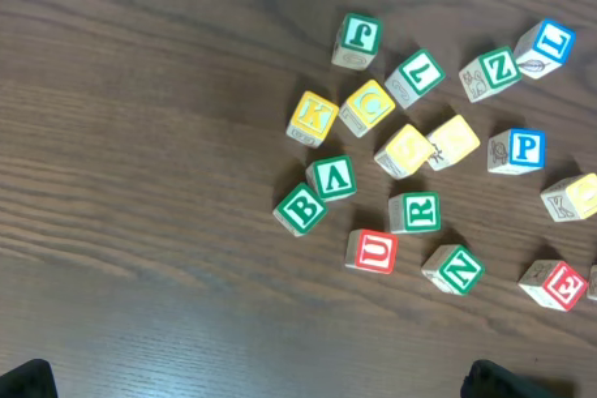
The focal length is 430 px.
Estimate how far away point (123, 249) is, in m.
0.35
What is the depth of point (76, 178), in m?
0.35
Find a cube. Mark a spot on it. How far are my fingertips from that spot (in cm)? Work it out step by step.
Where the fingertips would meet: at (251, 386), depth: about 9.5 cm
Cube: at (546, 43), depth: about 34.6 cm
Forward = object depth - fingertip depth = 34.6 - 9.5 = 25.1 cm
Right of the fingertips: about 24.1 cm
Down from the fingertips: about -19.2 cm
Straight-line distance = sqrt(forward^2 + right^2 + down^2) = sqrt(25.1^2 + 24.1^2 + (-19.2)^2) = 39.7 cm
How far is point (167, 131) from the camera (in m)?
0.35
